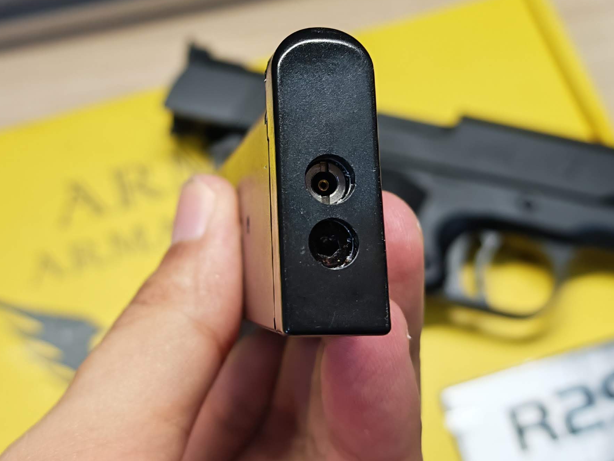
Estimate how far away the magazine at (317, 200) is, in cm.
18.6
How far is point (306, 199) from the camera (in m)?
0.179
